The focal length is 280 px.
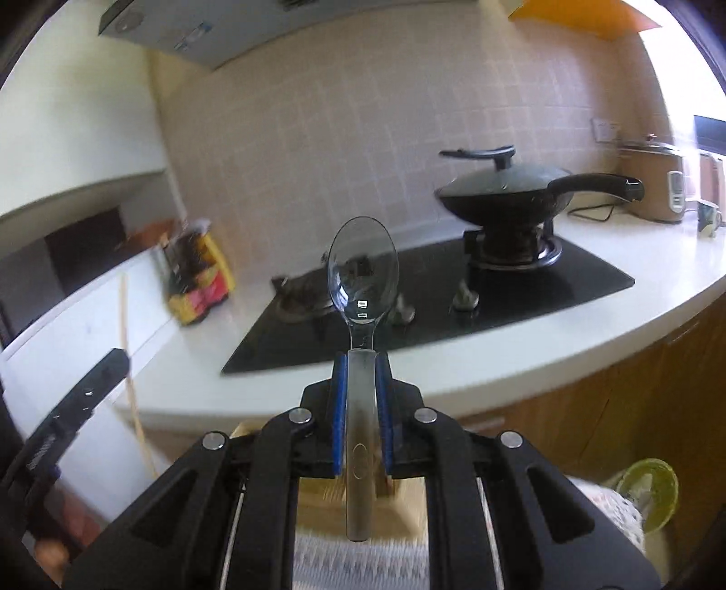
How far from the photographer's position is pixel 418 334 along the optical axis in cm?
38.5

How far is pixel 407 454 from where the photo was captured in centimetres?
6.6

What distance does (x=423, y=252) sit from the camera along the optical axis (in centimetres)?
68.7

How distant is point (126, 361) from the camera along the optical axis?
131mm

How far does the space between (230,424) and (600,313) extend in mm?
552

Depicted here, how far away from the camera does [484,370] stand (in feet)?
0.94

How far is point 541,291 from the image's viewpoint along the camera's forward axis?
0.38 metres

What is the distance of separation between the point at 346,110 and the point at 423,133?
22.7 centimetres

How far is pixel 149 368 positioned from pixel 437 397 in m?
0.65

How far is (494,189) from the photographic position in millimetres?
401

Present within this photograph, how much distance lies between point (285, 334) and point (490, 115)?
806 millimetres

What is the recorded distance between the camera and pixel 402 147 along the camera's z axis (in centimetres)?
70.8

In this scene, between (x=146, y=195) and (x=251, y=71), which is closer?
(x=251, y=71)

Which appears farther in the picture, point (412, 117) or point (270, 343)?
point (412, 117)

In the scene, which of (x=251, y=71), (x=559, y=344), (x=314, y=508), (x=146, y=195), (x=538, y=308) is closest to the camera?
(x=314, y=508)

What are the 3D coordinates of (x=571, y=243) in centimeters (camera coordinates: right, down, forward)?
(47.0, -11.5, 48.7)

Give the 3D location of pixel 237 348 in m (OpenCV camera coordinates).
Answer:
(-0.240, 0.102, 0.491)
